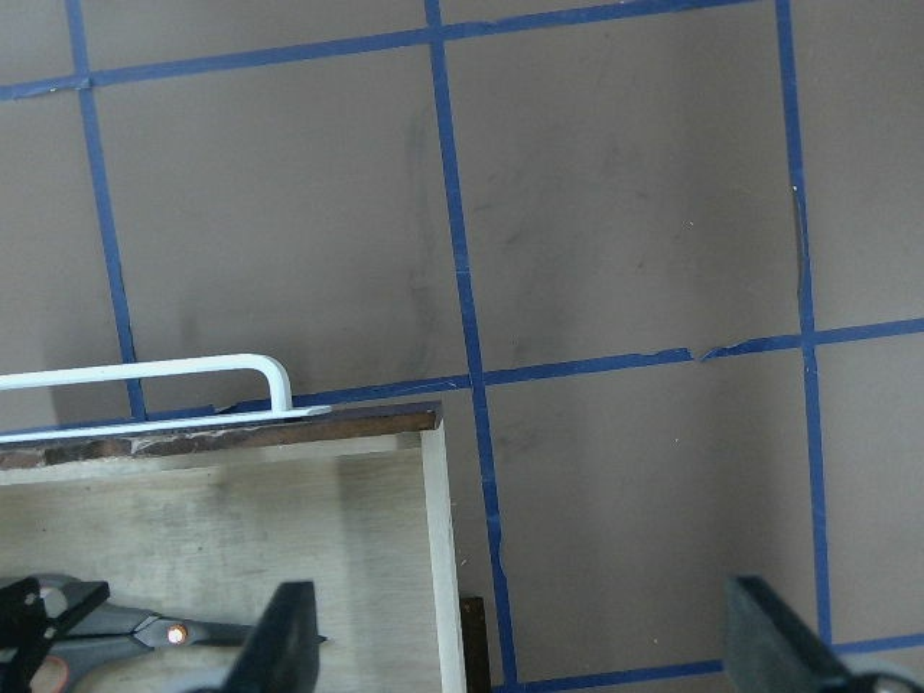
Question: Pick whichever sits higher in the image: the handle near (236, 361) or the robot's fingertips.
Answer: the handle near (236, 361)

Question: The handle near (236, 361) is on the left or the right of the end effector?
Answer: left

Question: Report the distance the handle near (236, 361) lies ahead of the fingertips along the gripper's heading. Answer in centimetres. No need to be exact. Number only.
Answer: 18

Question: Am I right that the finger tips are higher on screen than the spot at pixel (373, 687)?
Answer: yes

